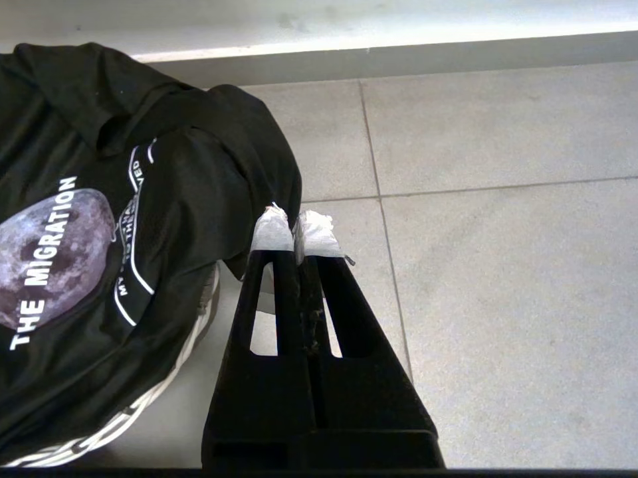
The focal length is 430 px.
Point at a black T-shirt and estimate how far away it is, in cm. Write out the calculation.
Position in the image: (28, 219)
Edges: (64, 47), (64, 439)
Apparent size = 439 - 47 = 392 px
Actual size ≈ 31.2 cm
Depth = focal length × actual size / apparent size = 430 × 31.2 / 392 = 34.2 cm
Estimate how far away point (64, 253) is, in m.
0.339
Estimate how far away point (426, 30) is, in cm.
67.4
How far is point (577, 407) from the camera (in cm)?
59.2
